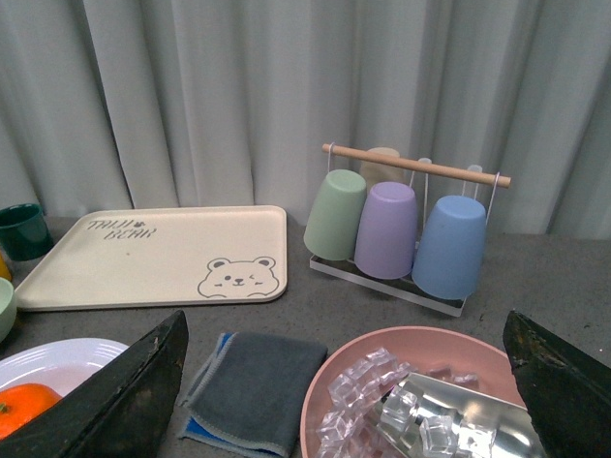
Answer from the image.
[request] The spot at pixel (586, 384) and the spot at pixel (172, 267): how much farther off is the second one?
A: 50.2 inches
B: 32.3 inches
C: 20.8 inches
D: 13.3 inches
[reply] C
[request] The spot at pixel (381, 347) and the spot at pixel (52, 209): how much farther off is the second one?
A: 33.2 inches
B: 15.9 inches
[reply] B
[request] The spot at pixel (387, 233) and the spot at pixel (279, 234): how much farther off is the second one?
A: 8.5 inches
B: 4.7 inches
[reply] A
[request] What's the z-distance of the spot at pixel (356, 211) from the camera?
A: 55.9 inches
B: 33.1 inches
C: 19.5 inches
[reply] C
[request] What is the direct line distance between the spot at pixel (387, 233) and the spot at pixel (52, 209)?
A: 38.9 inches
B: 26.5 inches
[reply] B
